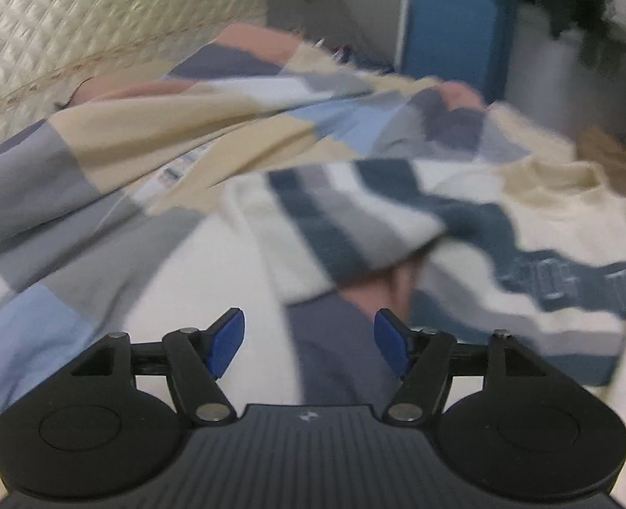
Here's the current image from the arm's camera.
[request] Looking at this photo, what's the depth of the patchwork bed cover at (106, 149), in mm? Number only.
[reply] 297
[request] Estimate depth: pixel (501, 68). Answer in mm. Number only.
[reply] 1639
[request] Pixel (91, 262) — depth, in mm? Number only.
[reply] 245
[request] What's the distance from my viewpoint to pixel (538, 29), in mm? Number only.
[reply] 1378
